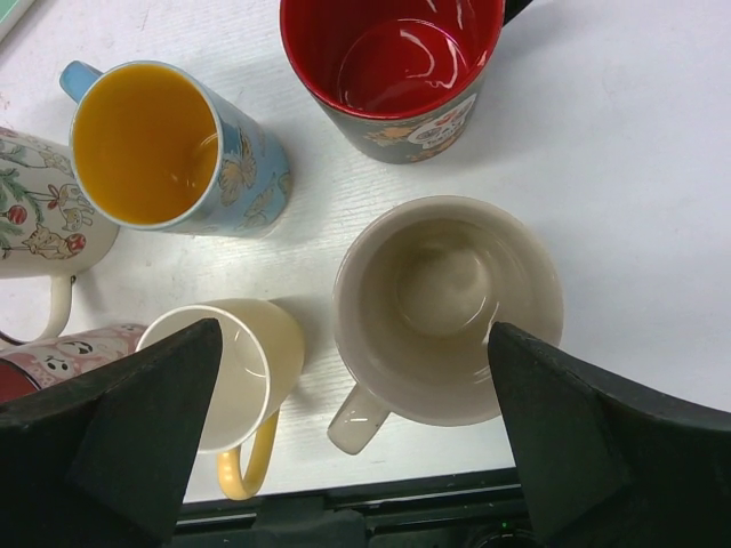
viewer distance to the spot at [175, 378] - 110 mm.
depth of the spot at [118, 419] - 85 mm.
the spot at [536, 464] distance from viewpoint - 109 mm.
distance from camera to the spot at [151, 201] - 275 mm.
the spot at [536, 464] to the spot at [217, 77] dist - 333 mm.
lens-to-spot at [416, 489] distance - 327 mm.
the spot at [551, 246] camera distance - 302 mm.
depth of the spot at [217, 77] - 334 mm.
